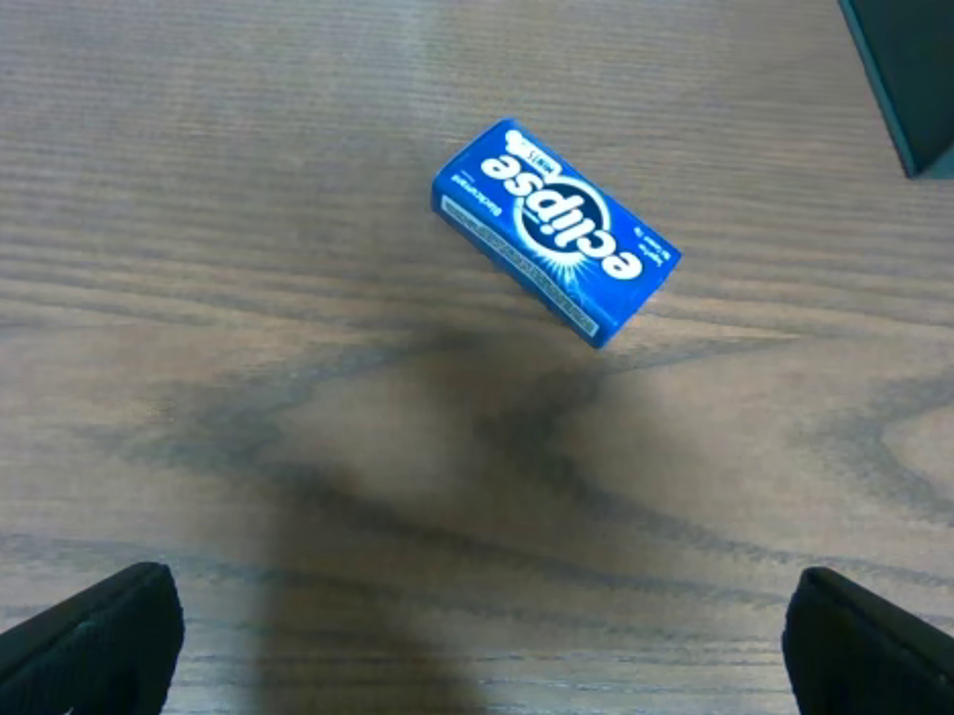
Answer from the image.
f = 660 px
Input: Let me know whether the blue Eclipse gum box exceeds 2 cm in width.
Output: yes
